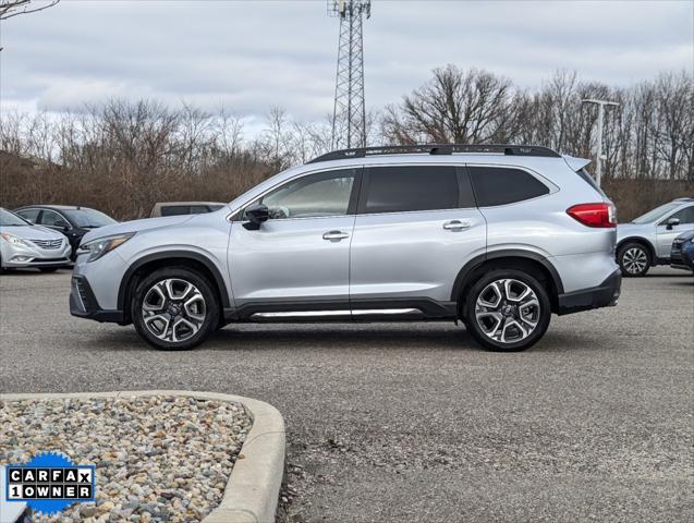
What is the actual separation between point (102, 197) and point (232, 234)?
86.7 ft

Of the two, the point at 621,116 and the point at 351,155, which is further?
the point at 621,116

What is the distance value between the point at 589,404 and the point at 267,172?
3764cm

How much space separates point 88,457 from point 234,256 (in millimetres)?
4061

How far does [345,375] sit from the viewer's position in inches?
273

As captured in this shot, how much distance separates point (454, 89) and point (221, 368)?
62483 millimetres

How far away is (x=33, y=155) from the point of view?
116 ft

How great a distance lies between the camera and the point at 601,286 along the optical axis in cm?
802

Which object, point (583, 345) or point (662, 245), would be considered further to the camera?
point (662, 245)

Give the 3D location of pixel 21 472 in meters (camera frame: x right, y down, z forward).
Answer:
(-0.92, 0.59, 2.40)

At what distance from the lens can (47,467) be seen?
93.4 inches

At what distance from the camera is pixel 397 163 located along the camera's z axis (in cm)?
838

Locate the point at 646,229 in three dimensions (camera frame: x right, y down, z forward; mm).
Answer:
(6805, -730, 19344)

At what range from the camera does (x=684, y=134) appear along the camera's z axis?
57125 mm

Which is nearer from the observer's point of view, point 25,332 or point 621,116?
point 25,332

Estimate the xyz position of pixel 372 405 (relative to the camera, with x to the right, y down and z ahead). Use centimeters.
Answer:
(17, 100, 590)

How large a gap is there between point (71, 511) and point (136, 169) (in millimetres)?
34582

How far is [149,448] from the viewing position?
14.0 ft

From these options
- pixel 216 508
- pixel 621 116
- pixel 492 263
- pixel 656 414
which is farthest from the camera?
pixel 621 116

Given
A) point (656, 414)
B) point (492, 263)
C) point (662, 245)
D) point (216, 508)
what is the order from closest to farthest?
1. point (216, 508)
2. point (656, 414)
3. point (492, 263)
4. point (662, 245)

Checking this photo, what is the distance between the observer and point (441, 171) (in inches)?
328

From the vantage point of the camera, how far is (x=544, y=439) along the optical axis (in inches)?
202

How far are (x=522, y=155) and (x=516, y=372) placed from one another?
96.8 inches
